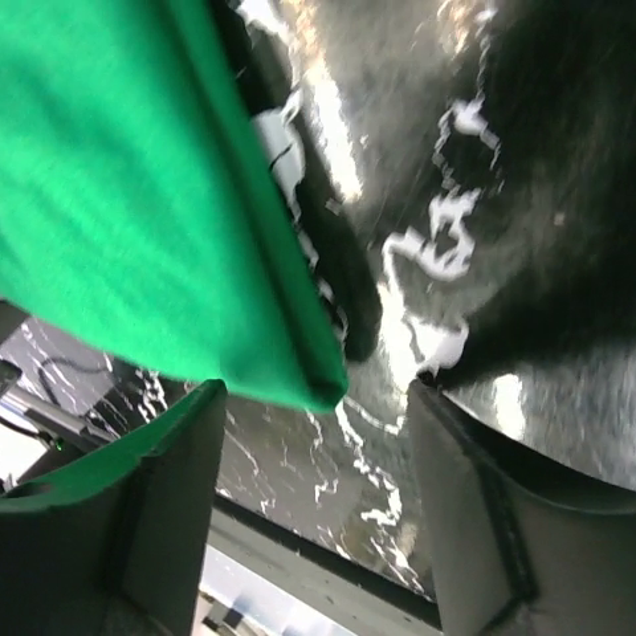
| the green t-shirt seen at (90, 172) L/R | left |
